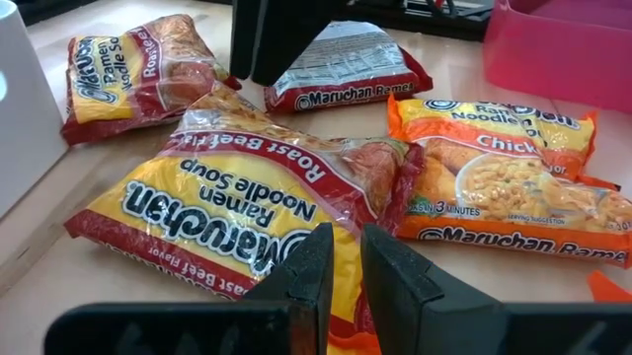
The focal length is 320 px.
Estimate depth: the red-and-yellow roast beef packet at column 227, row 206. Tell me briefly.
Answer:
14.1 cm, roughly.
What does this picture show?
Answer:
It shows several Maruchan ramen noodle packets lying on a light wooden surface, with black gripper parts in front and a pink container behind.
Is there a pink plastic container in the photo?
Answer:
Yes, part of a pink plastic container is visible in the upper right corner.
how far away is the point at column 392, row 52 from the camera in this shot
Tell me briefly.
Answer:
Its depth is about 27.5 cm.
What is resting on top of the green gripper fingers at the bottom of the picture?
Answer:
The gripper fingers at the bottom are black, not green, and nothing is resting on top of them.
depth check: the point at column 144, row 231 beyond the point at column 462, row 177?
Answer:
no
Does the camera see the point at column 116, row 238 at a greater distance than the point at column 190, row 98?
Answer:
no
